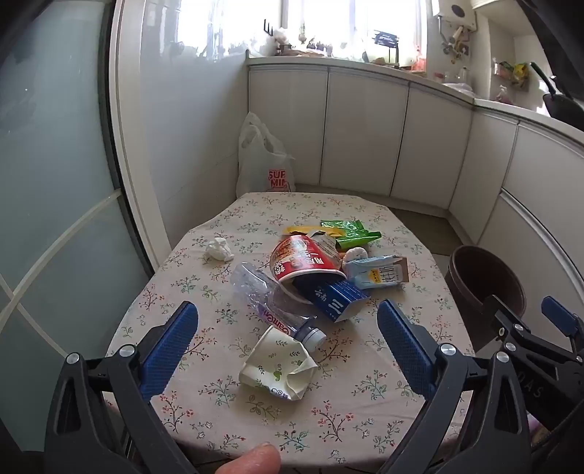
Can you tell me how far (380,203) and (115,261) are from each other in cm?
124.1

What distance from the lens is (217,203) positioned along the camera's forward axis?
0.915 meters

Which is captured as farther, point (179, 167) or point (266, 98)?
point (266, 98)

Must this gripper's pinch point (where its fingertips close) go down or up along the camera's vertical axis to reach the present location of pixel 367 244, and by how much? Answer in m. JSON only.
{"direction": "up", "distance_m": 0.029}

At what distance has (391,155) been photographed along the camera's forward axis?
1015mm

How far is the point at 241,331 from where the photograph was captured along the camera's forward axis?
1.046 ft

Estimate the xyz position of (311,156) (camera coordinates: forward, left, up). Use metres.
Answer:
(1.110, -0.126, 0.443)

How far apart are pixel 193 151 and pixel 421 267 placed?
75.4 cm

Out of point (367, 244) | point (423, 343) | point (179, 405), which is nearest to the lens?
point (423, 343)

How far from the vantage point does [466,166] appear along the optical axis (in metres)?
0.878

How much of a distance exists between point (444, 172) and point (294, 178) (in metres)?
0.851

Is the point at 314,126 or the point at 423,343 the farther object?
the point at 314,126

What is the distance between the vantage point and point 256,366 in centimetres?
24.4

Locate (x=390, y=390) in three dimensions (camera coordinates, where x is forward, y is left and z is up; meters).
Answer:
(0.237, -0.141, -0.205)

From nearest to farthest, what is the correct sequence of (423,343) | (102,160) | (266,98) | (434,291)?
(423,343) → (102,160) → (434,291) → (266,98)

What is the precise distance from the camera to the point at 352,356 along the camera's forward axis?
285 millimetres

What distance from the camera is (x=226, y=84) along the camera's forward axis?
29.50 inches

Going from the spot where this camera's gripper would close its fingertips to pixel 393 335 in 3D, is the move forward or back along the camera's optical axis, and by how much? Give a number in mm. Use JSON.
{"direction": "back", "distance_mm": 41}

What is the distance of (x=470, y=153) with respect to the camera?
0.829 metres

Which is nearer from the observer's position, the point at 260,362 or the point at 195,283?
the point at 260,362

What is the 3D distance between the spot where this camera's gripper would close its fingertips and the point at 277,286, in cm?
21.2

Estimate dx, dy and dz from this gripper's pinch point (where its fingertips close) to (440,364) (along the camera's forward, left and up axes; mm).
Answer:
(-72, -55, -10)

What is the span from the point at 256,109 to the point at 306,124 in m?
0.269

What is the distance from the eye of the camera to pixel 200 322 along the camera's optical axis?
1.067 feet

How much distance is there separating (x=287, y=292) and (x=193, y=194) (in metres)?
0.584

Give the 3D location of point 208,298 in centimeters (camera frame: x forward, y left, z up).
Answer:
(36.6, 13.7, -10.0)

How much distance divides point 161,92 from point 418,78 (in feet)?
3.555
